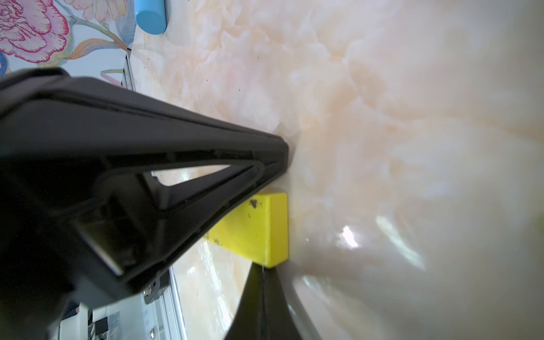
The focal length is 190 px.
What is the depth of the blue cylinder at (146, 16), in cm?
19.6
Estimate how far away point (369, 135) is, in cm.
6.5
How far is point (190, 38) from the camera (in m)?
0.17
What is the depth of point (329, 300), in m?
0.07
